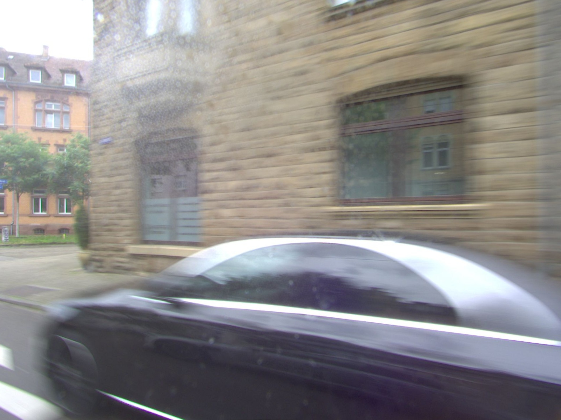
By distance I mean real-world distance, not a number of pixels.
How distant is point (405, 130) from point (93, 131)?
313 inches

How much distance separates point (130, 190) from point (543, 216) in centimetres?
823

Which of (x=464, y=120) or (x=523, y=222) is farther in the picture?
(x=464, y=120)

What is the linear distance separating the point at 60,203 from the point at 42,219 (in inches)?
77.6

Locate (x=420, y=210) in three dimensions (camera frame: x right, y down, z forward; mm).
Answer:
(2191, 17, 5534)

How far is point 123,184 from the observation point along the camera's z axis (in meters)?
8.62

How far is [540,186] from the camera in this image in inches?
195

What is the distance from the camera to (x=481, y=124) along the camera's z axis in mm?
5264

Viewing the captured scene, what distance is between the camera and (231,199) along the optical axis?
7.18 meters

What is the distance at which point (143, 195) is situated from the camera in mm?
8726

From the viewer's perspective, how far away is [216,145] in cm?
739

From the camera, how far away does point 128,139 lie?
28.2 ft

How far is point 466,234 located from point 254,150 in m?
4.01

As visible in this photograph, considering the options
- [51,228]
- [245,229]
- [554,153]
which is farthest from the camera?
[51,228]

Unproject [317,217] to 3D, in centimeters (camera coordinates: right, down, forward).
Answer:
(67, 14, 634)

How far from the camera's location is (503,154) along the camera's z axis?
5142mm

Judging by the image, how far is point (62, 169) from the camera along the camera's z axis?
73.8 feet

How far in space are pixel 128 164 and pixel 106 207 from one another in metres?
1.34

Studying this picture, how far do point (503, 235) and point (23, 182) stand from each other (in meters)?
25.2

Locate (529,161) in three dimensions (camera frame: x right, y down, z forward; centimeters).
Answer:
(348, -66, 503)

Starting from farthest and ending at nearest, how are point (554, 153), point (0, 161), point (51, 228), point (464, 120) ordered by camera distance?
point (51, 228)
point (0, 161)
point (464, 120)
point (554, 153)

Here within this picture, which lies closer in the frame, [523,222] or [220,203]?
[523,222]
